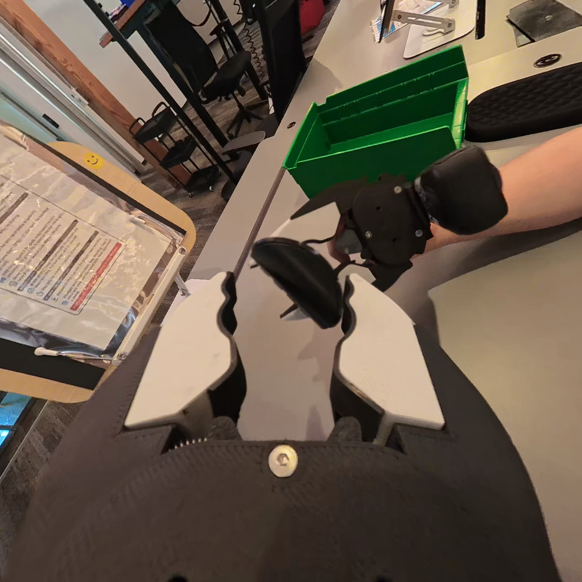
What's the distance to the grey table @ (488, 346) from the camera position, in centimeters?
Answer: 27.9 cm
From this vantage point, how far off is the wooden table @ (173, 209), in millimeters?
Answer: 444 mm
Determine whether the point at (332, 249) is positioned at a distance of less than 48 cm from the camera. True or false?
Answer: true
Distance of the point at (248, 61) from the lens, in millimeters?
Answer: 2280 mm
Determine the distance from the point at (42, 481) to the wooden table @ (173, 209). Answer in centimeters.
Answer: 46.7 cm
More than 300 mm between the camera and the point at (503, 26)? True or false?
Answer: true
